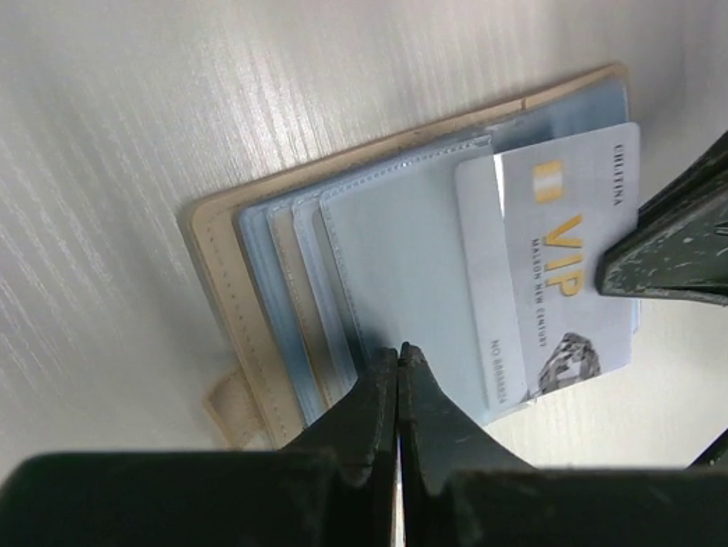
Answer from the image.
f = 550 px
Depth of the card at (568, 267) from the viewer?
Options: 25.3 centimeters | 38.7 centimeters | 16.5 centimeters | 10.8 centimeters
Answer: 16.5 centimeters
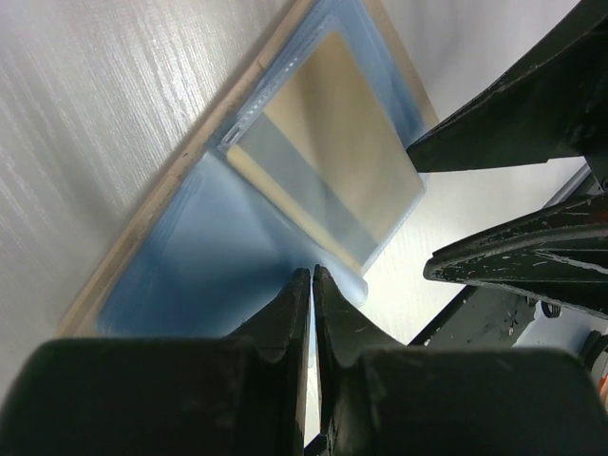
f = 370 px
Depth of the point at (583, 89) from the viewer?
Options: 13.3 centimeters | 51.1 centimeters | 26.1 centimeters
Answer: 13.3 centimeters
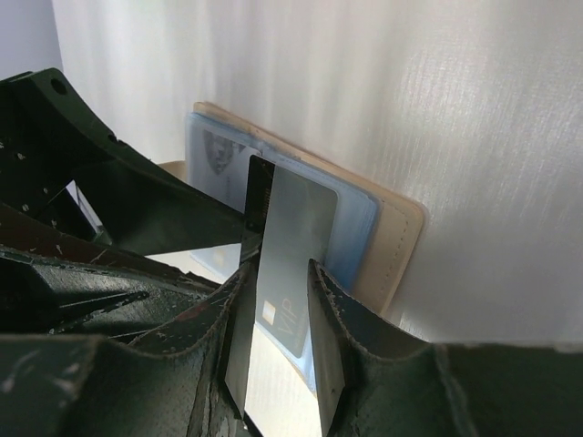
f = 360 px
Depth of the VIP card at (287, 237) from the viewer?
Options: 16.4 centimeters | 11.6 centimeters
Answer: 16.4 centimeters
